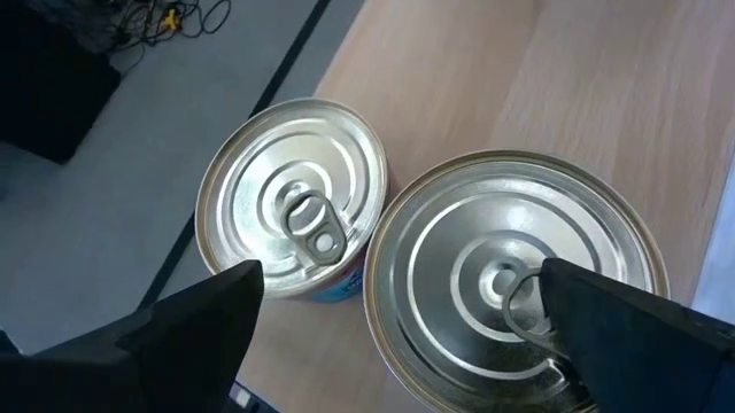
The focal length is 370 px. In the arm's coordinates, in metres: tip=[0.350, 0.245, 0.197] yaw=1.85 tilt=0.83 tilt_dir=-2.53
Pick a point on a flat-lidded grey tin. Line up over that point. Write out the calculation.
Flat-lidded grey tin: at (294, 188)
Going straight down, the gripper lands at: (406, 275)
Error right in the image ~ -0.040 m
Error up in the image ~ 0.035 m
Image right, in the arm's axes = (cos(yaw), sin(yaw)) = (cos(1.85), sin(1.85)) = (-0.276, 0.961)
Image up, in the arm's axes = (-sin(yaw), cos(yaw)) = (-0.961, -0.276)
Move = error right * image right + error up * image up = -0.040 * (-0.276, 0.961) + 0.035 * (-0.961, -0.276) = (-0.023, -0.048) m
Target = tip + move = (0.350, 0.245) + (-0.023, -0.048) = (0.327, 0.197) m
Distance to move = sqrt((-0.023)**2 + (-0.048)**2) = 0.053 m
Lined up before moving (within 0.02 m)? 0.053 >= 0.02, so no
